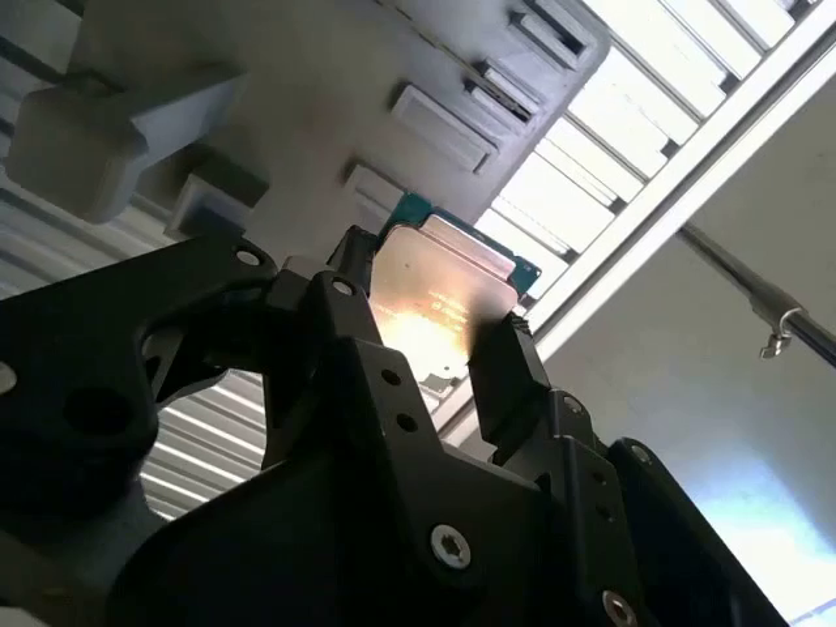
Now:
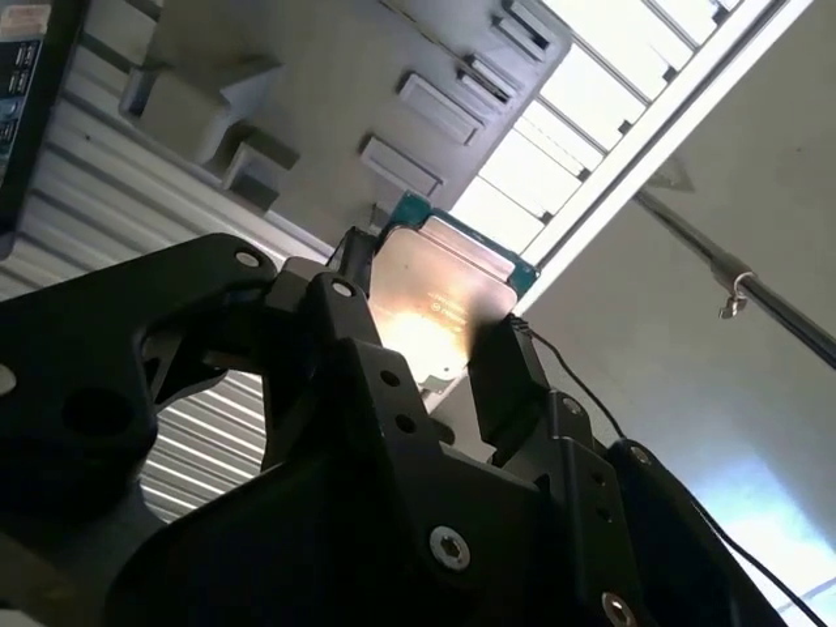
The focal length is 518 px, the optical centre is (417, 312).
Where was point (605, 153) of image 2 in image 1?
[645, 181]
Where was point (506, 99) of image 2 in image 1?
[526, 117]
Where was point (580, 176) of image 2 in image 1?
[613, 208]
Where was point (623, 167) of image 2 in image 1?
[666, 196]
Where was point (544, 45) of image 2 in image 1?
[577, 48]
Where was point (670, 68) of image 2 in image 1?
[731, 76]
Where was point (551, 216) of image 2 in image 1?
[577, 254]
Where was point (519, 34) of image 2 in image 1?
[545, 35]
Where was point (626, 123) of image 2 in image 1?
[672, 143]
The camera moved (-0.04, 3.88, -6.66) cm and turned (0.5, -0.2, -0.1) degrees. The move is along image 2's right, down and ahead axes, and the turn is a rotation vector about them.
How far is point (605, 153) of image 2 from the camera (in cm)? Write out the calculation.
Match in image 1: (645, 181)
Lens distortion: small
With the camera's turn undone = (645, 181) rotated by (-0.5, 0.2, 0.1) degrees = (647, 186)
Parallax in x = 647 - 605 = 42 px
Pixels from centre = 647 - 417 = 230 px
Depth = (focal length * move right - pixels from centre * move ahead) / parallax = (518 * (-0.04) - 230 * (-6.66)) / 42 = (-20.72 - (-1531.8)) / 42 = 1511.08 / 42 = 36.0 cm
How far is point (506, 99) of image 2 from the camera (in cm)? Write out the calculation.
Match in image 1: (526, 117)
Lens distortion: small
With the camera's turn undone = (526, 117) rotated by (-0.5, 0.2, 0.1) degrees = (528, 122)
Parallax in y = 122 - 99 = 23 px
Pixels from centre = 122 - 312 = -190 px
Depth = (focal length * move down - pixels from centre * move ahead) / parallax = (518 * 3.88 - (-190) * (-6.66)) / 23 = (2009.84 - 1265.4) / 23 = 744.44 / 23 = 32.4 cm
